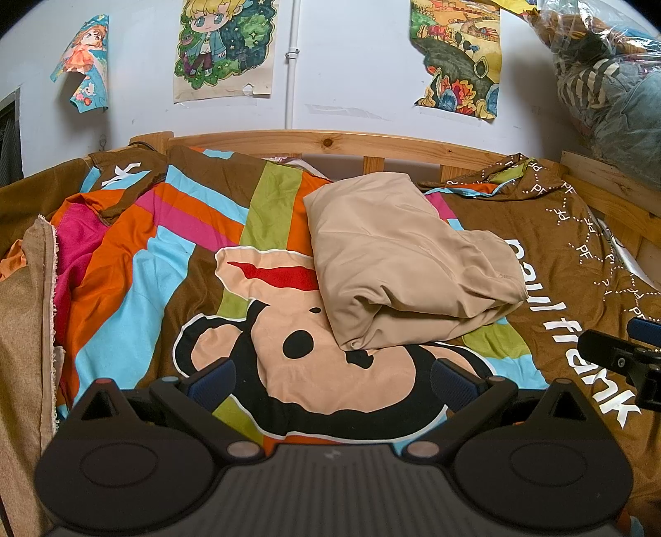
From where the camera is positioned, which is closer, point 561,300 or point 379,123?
point 561,300

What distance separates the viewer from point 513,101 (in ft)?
2.070

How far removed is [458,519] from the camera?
0.038 m

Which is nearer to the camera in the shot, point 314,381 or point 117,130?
point 314,381

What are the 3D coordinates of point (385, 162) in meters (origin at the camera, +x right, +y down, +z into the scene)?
(0.121, -0.297, 0.680)

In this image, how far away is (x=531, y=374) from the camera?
303mm

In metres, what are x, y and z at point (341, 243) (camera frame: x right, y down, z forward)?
(0.008, -0.053, 0.370)

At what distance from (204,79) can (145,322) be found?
2.145 ft

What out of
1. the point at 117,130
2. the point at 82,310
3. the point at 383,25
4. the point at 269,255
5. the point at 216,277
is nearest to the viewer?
the point at 82,310

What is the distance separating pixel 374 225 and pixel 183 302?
0.258m

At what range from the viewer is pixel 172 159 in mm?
444

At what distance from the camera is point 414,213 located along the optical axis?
0.412m

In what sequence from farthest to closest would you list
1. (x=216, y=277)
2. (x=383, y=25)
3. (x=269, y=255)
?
1. (x=383, y=25)
2. (x=269, y=255)
3. (x=216, y=277)

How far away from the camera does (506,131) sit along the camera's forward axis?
0.679 meters

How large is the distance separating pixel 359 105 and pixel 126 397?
0.762 meters

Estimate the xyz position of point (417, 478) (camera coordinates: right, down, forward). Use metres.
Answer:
(0.016, 0.037, 0.050)

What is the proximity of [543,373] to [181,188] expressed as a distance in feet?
1.888

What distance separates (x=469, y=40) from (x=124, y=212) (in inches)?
34.00

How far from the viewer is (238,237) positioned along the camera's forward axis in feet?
1.497

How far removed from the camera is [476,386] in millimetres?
95

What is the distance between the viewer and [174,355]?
28.1 centimetres

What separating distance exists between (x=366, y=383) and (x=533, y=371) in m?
0.213
